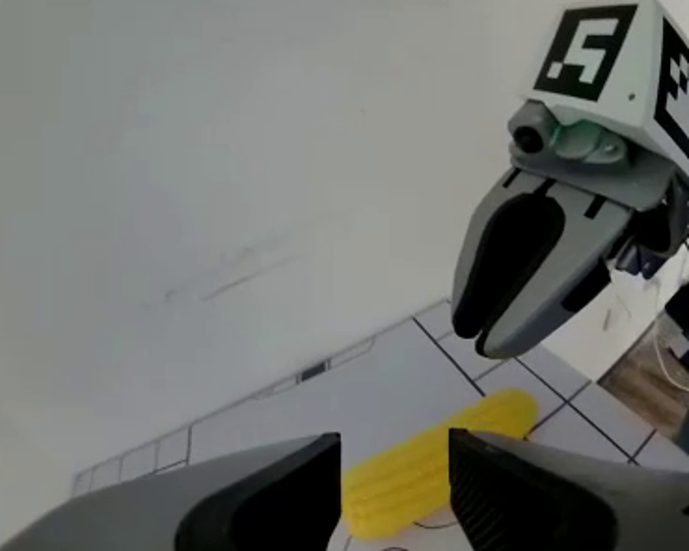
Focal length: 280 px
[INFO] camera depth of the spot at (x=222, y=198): 9.5 inches
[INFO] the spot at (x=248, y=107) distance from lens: 8.8 inches
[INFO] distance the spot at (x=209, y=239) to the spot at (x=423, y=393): 9.4 inches
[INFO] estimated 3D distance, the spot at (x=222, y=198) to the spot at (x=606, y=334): 42.3 inches
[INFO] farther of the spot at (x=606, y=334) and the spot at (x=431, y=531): The spot at (x=606, y=334)
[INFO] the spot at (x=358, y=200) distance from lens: 10.7 inches
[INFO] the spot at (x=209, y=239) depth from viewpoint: 9.8 inches
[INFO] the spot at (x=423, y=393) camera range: 9.1 inches
